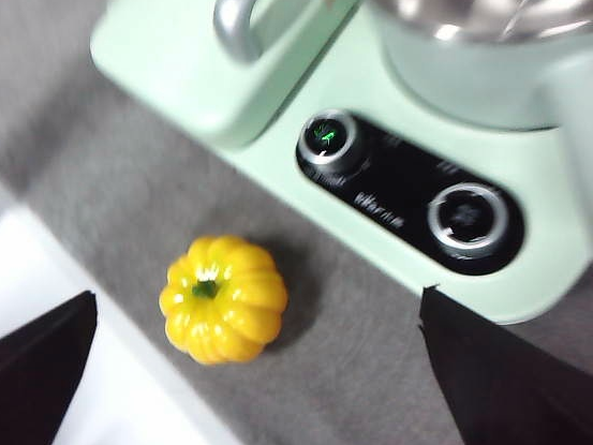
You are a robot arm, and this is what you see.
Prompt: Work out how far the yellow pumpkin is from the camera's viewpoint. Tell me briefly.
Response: Maybe 29 centimeters.

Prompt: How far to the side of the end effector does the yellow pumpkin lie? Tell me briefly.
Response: From here, 2 centimeters to the left.

